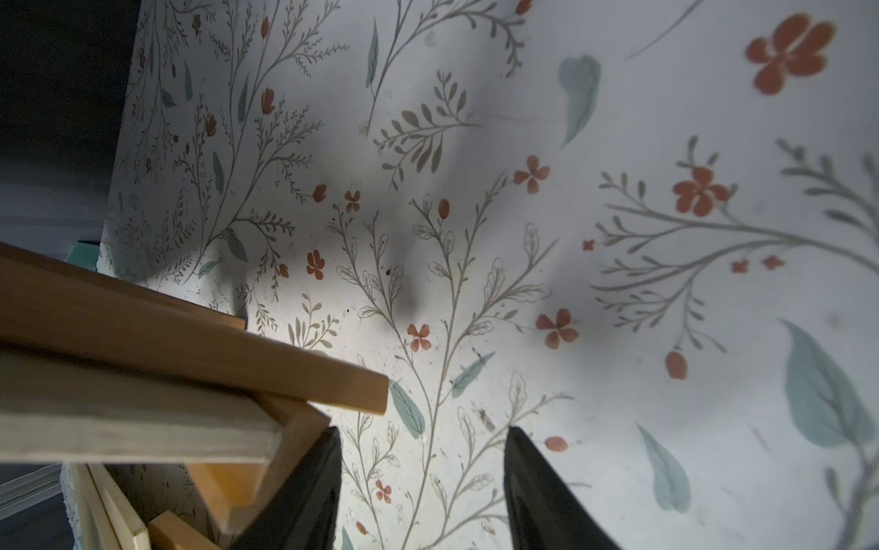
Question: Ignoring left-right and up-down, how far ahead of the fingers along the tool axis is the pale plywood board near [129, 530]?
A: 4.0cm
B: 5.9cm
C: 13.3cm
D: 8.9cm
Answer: B

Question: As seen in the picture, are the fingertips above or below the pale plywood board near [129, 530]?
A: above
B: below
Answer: A

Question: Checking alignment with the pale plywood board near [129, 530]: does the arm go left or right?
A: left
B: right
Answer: A

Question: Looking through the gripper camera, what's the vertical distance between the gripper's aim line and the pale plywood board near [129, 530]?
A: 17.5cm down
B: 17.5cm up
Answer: A

